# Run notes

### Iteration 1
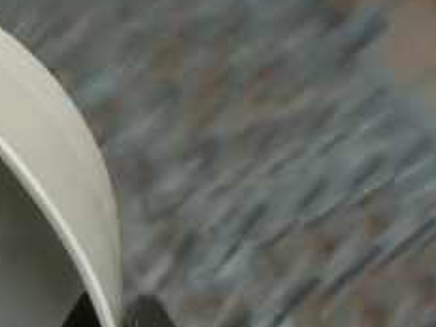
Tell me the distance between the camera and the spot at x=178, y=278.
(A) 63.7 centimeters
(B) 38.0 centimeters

B

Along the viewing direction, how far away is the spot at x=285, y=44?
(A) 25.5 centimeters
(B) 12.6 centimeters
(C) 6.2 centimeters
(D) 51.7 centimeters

D

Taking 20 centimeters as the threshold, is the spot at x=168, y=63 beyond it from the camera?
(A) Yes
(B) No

A


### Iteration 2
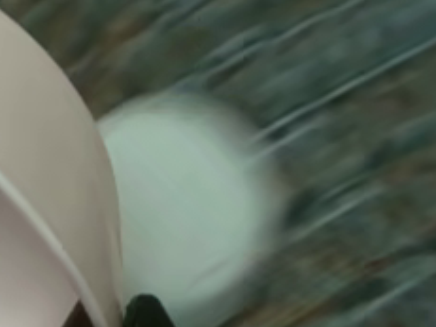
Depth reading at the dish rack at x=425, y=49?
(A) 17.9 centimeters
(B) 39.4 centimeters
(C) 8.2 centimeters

B

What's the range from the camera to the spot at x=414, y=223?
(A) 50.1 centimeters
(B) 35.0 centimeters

B

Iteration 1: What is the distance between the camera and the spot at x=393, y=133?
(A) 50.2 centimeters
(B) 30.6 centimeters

A

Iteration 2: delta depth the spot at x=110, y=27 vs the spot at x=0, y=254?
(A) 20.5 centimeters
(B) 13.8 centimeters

A

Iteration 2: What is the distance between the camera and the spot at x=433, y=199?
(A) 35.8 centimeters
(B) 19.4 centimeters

A

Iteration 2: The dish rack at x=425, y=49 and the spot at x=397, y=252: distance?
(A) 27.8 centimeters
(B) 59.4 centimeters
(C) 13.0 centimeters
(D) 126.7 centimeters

C

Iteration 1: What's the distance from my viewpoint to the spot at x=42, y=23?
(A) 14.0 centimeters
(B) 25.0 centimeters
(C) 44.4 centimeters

C

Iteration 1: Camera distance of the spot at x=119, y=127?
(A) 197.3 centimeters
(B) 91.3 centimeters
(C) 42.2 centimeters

C

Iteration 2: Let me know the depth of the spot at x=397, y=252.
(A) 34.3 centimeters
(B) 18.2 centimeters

A

